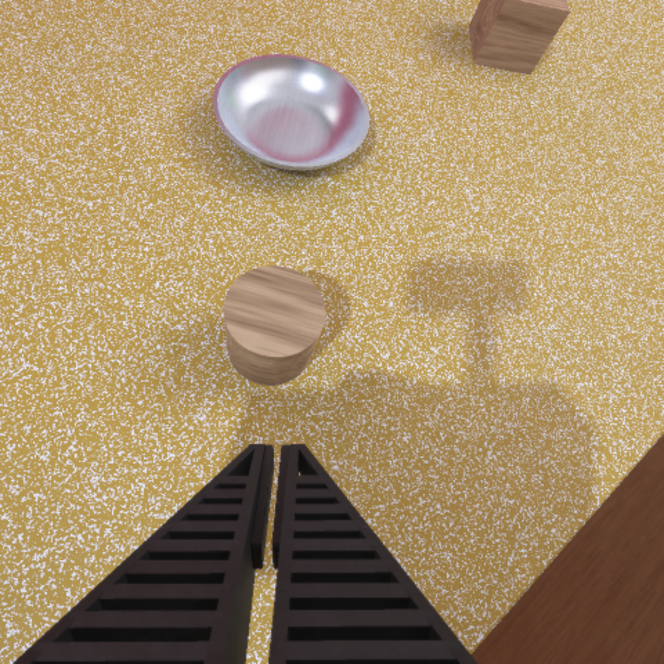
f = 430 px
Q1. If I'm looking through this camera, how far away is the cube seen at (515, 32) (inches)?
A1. Around 13.7 in.

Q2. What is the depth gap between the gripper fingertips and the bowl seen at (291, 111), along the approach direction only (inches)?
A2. Around 10.0 in.

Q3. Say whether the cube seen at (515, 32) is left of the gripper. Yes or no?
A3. No.

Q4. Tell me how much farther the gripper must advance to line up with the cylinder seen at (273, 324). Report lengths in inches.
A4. Around 3.3 in.

